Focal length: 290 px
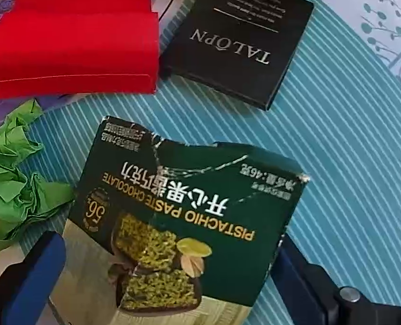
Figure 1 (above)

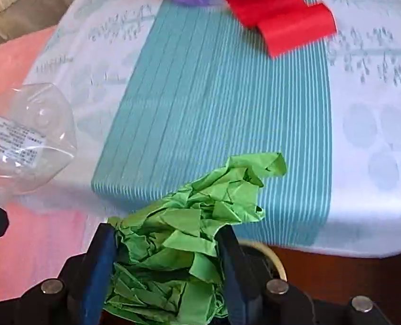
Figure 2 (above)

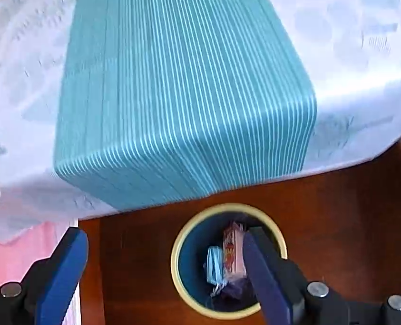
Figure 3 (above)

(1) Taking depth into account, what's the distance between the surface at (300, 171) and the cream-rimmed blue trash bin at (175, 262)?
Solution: approx. 0.387 m
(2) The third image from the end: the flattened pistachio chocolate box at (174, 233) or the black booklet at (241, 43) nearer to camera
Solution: the flattened pistachio chocolate box
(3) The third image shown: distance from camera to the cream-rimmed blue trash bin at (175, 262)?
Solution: approx. 0.606 m
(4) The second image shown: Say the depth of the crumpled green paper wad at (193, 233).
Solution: approx. 0.110 m
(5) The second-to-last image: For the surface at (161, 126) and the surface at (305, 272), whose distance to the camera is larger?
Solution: the surface at (305, 272)
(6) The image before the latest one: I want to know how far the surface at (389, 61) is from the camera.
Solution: approx. 0.250 m
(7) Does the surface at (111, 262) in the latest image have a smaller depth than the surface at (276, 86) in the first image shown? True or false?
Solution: false
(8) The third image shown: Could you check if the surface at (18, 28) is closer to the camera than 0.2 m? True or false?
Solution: false
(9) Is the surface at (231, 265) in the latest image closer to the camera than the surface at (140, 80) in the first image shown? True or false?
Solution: false
